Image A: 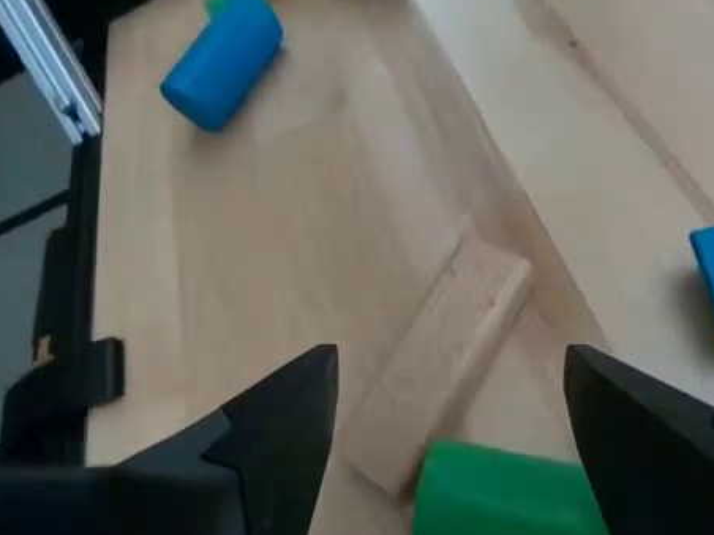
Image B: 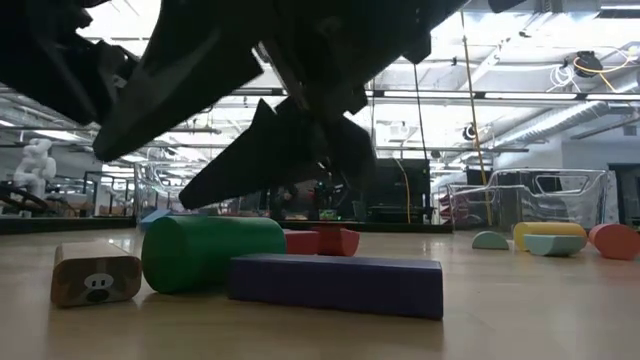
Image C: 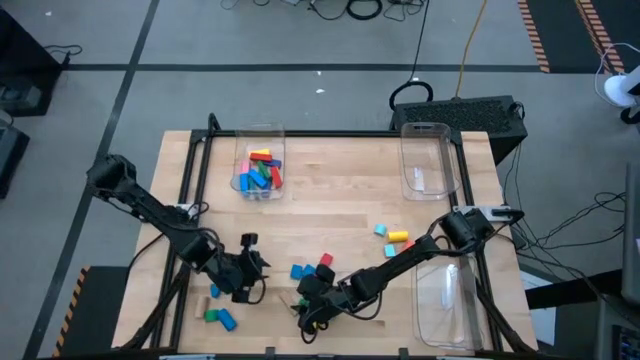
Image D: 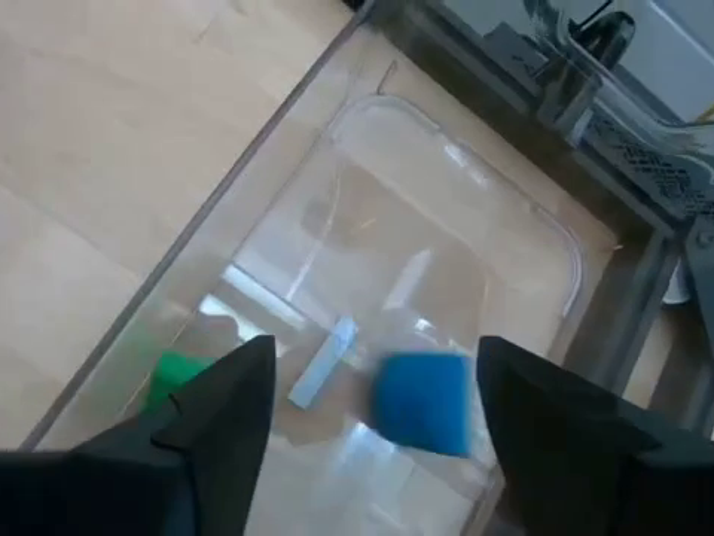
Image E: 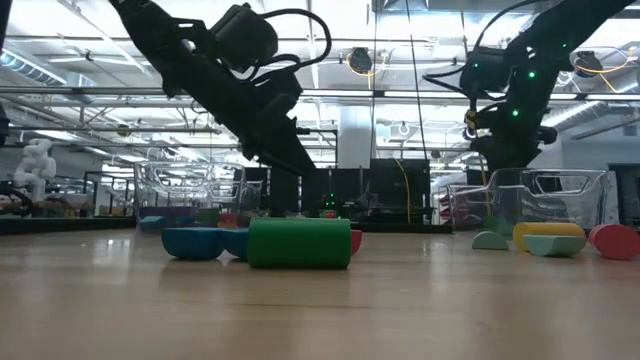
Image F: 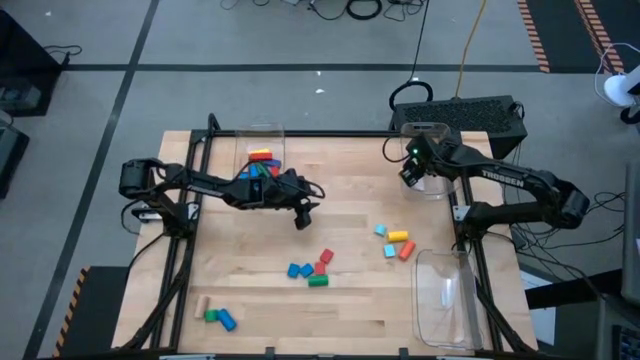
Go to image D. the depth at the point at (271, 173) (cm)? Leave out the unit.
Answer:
20.4
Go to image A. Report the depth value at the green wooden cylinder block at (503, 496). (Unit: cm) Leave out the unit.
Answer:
10.9
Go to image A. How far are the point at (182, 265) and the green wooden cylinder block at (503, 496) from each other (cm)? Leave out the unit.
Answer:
16.0
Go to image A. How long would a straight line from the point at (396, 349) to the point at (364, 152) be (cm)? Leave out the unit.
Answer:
8.7
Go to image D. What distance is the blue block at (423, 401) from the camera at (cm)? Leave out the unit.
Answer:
18.4
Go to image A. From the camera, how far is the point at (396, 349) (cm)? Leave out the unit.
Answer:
16.0
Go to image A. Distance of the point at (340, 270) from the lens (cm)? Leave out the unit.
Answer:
18.5
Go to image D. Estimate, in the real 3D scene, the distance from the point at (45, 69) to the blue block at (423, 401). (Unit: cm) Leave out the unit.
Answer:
19.4
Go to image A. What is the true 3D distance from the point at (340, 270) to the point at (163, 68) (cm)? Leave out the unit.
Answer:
19.3
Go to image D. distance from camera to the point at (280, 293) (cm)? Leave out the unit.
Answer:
19.7
